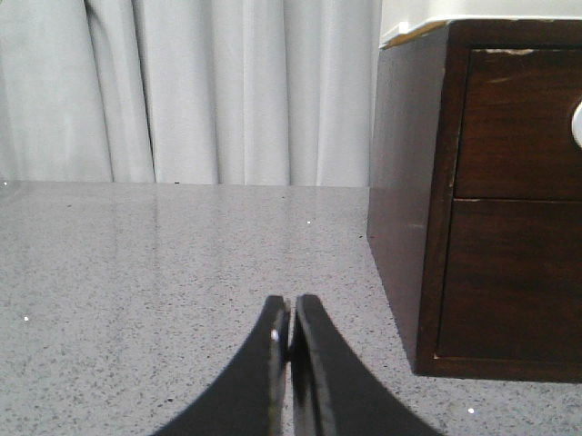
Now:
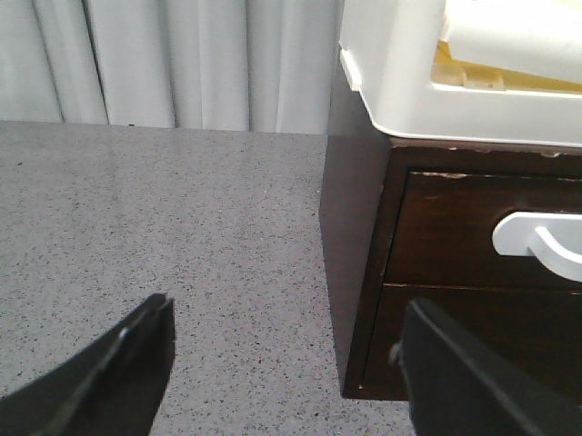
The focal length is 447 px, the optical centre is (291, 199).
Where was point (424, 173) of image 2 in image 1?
[487, 51]
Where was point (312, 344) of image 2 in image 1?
[372, 331]
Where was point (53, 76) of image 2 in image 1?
[108, 138]
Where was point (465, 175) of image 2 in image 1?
[531, 51]
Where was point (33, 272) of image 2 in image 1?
[71, 274]
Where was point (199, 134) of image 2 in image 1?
[241, 188]
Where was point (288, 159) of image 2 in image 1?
[330, 202]
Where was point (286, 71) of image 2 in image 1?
[325, 123]
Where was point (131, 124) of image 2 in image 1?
[176, 182]
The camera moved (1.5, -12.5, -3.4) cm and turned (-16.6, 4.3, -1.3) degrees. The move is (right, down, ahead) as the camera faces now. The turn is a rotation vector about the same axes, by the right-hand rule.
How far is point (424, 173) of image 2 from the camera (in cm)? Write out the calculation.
In image 1: (487, 51)
Lens distortion: small
Corrected for the turn = (487, 51) rotated by (16.6, -4.3, 1.3) degrees = (479, -100)
Disparity in y = -100 − 173 = -273 px
Pixels from centre = -100 − 199 = -299 px
Depth = (focal length × move down − pixels from centre × move ahead) / disparity = (447 × (-12.5) − (-299) × (-3.4)) / (-273) = (-5587.5 − 1016.6) / (-273) = -6604.1 / (-273) = 24.2 cm
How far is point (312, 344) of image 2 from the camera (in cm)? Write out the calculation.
In image 1: (372, 331)
Lens distortion: small
Corrected for the turn = (372, 331) rotated by (16.6, -4.3, 1.3) degrees = (334, 198)
Disparity in y = 198 − 344 = -146 px
Pixels from centre = 198 − 199 = -1 px
Depth = (focal length × move down − pixels from centre × move ahead) / disparity = (447 × (-12.5) − (-1) × (-3.4)) / (-146) = (-5587.5 − 3.4) / (-146) = -5590.9 / (-146) = 38.3 cm
